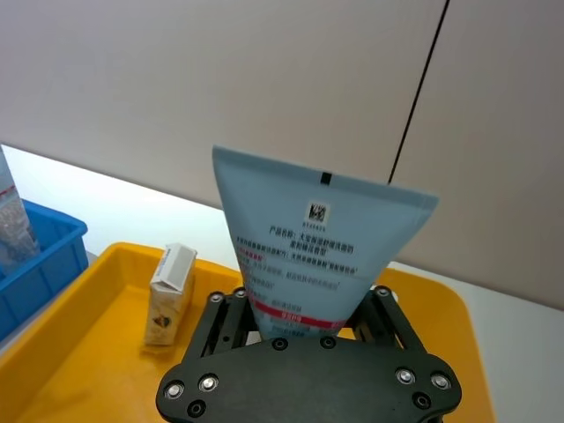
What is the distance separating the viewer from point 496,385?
398mm

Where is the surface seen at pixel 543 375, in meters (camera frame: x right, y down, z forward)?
(0.313, 0.199, 0.414)

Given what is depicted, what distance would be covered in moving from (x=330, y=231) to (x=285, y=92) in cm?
41.0

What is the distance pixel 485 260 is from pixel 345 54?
36.5 cm

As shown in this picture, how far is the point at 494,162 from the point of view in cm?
43.6

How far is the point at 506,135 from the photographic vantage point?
412 millimetres

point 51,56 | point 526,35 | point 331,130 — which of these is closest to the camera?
point 526,35

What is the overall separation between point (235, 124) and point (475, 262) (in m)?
0.424

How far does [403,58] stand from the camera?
1.335 feet

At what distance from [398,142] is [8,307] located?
0.509 metres

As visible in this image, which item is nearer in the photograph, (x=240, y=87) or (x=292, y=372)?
(x=292, y=372)

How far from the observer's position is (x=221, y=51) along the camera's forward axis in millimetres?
476

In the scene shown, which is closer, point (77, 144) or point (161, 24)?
point (161, 24)

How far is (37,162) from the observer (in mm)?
676

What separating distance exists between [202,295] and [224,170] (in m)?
0.363

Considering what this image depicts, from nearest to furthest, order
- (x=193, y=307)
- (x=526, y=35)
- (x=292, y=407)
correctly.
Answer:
(x=292, y=407), (x=526, y=35), (x=193, y=307)

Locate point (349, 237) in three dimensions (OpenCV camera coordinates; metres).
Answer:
(0.021, 0.008, 0.109)

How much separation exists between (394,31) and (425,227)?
0.283 meters

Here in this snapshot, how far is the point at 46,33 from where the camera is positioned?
0.539m

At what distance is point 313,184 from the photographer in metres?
0.102

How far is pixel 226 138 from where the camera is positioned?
551mm

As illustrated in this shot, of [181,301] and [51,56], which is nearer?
[181,301]

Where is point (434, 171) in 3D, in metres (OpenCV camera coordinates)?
(0.207, -0.054, 0.473)
